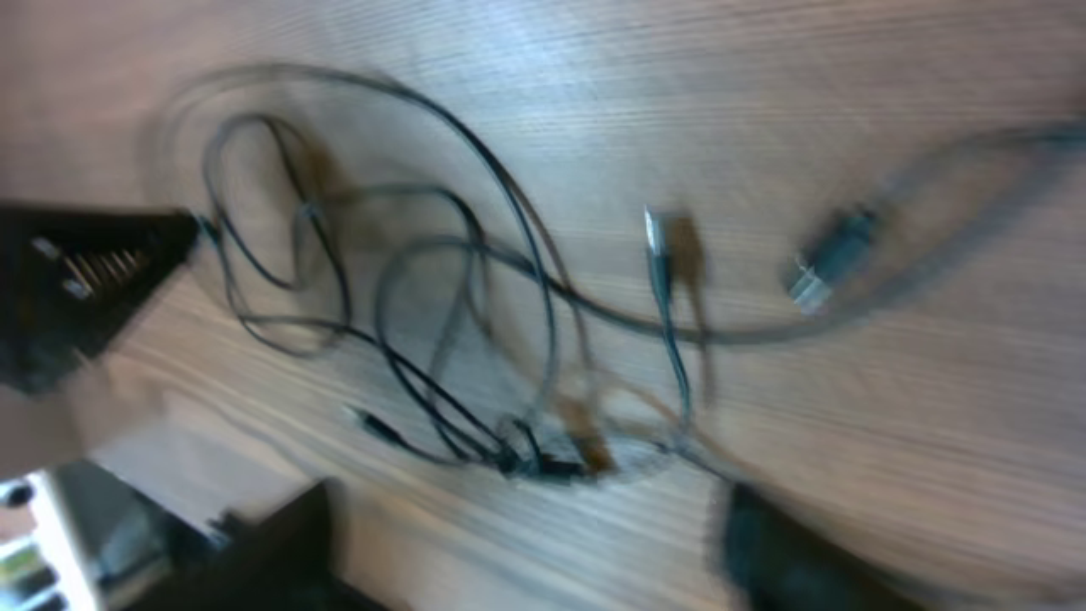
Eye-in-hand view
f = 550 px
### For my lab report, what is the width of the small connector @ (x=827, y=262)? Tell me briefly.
Looks like 1.4 cm.

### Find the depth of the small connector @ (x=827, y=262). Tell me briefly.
Its depth is about 17.0 cm.

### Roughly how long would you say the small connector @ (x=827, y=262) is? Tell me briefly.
Estimated 3.5 cm.

